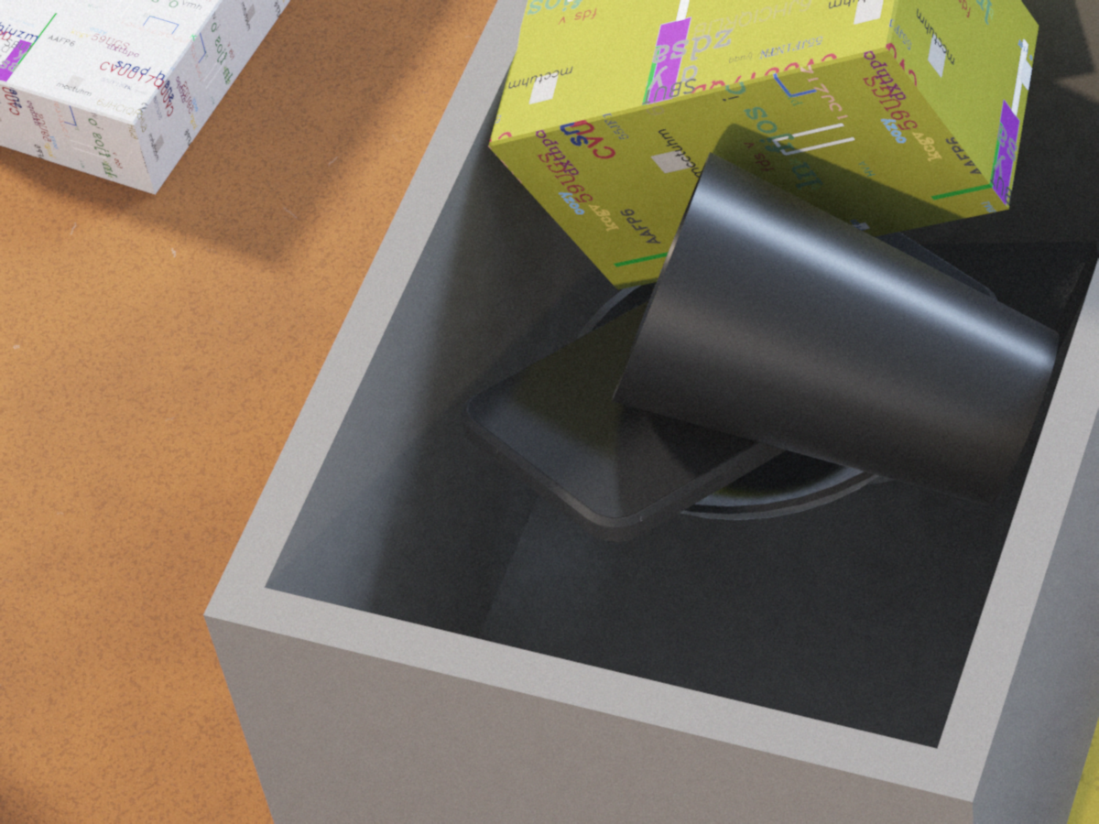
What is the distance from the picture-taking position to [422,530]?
99.0 centimetres

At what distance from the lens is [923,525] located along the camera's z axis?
1070 mm

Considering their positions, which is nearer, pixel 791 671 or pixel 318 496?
pixel 318 496

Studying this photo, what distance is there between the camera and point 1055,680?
3.000 ft

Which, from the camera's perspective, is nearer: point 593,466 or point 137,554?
point 593,466

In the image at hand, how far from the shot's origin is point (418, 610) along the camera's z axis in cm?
100.2

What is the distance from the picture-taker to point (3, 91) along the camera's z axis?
1.184 metres

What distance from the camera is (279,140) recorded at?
3.939ft

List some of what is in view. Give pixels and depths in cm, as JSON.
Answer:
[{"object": "cup", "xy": [833, 344], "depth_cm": 89.5}]

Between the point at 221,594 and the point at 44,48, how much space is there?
36.4 cm

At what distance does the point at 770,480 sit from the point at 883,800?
0.164 m

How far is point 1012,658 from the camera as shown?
84.1cm

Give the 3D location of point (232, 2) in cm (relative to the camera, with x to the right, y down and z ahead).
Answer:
(-11.0, -14.2, 120.0)

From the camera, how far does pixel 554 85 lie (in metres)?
0.962

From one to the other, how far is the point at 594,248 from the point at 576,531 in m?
0.123

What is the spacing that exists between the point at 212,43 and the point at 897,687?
34.3 centimetres

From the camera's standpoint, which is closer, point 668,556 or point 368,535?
point 368,535

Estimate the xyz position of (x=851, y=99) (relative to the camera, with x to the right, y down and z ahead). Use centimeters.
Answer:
(8.0, -8.3, 91.5)
